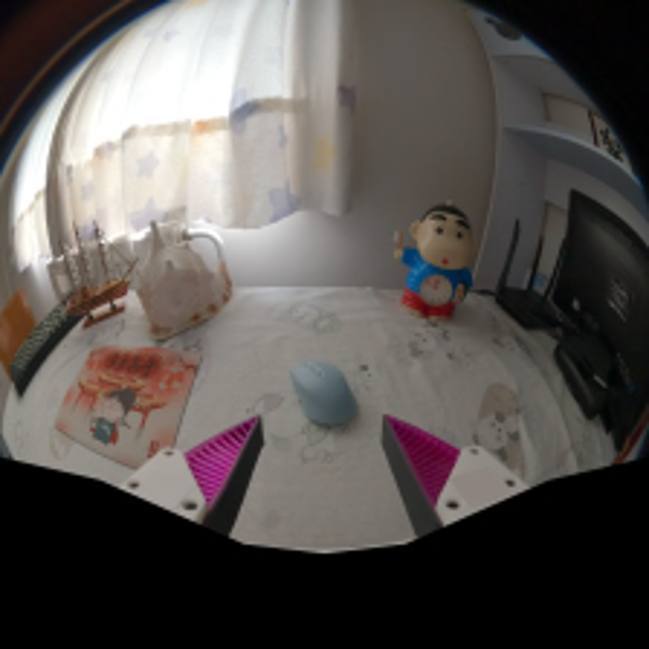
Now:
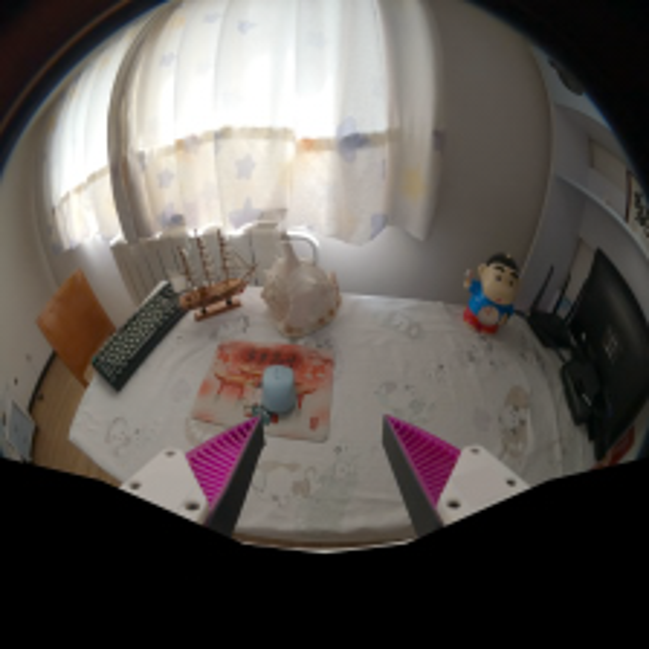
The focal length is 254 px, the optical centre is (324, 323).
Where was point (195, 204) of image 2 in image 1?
[105, 210]
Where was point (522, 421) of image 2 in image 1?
[514, 435]
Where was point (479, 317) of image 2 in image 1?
[423, 295]
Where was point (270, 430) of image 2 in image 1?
[108, 451]
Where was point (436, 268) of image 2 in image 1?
[369, 256]
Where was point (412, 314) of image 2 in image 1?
[326, 303]
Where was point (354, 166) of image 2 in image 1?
[244, 136]
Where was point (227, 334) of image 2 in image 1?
[101, 340]
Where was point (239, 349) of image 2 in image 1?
[105, 354]
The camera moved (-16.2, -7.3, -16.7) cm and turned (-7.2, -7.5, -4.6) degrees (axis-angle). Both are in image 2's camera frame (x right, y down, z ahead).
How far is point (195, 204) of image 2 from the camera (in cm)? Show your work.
Same point in image 1: (105, 210)
Lens distortion: too large to triangulate
Depth by eye: about 68.9 cm
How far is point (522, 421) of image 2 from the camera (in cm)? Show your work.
Same point in image 1: (514, 435)
Lens distortion: too large to triangulate
Depth by eye: about 40.6 cm
